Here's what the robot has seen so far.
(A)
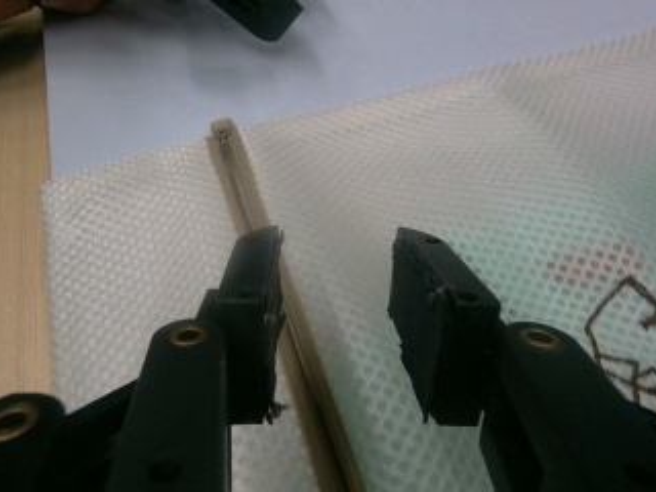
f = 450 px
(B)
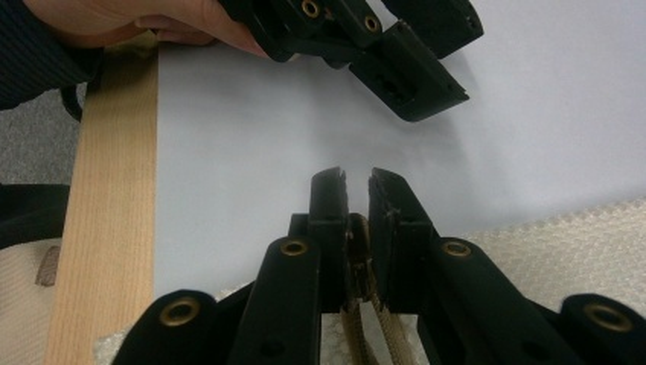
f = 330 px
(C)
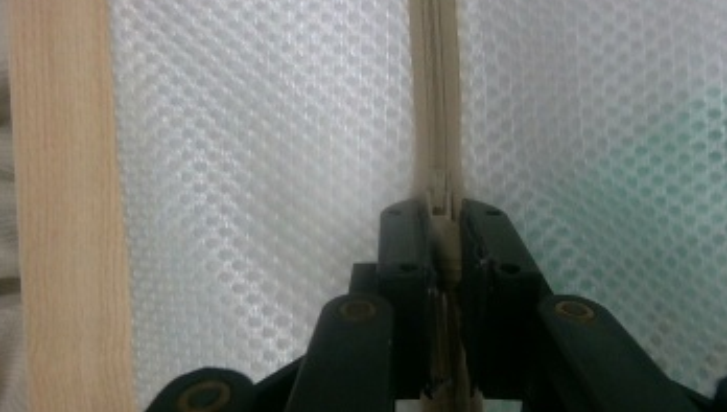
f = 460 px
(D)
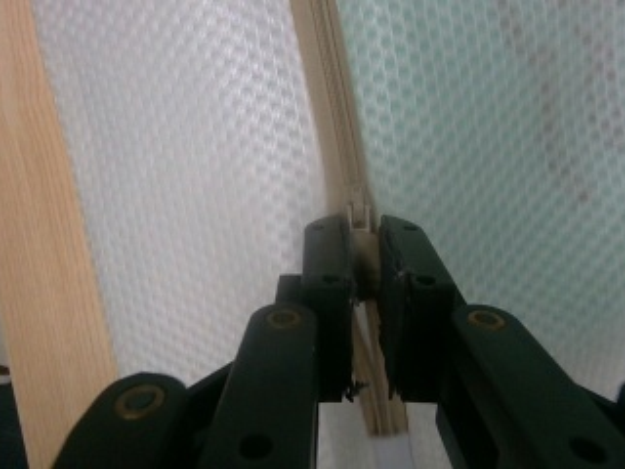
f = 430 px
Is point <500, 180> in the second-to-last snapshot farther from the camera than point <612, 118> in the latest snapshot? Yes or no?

no

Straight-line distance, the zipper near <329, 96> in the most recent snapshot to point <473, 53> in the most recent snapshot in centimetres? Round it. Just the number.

5

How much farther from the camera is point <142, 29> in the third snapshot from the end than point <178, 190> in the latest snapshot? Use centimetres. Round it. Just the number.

2

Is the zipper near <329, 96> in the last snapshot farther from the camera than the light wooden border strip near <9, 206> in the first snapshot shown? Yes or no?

no

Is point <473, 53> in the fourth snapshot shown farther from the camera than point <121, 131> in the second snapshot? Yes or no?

no

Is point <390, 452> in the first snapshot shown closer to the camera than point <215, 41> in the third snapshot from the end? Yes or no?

yes

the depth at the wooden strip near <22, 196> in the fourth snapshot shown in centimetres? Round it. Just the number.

15

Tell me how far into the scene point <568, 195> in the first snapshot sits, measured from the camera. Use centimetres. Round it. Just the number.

18

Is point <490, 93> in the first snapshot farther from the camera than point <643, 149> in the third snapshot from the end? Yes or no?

yes

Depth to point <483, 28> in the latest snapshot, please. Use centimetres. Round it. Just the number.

13

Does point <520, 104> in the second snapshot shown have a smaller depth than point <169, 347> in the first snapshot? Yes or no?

no

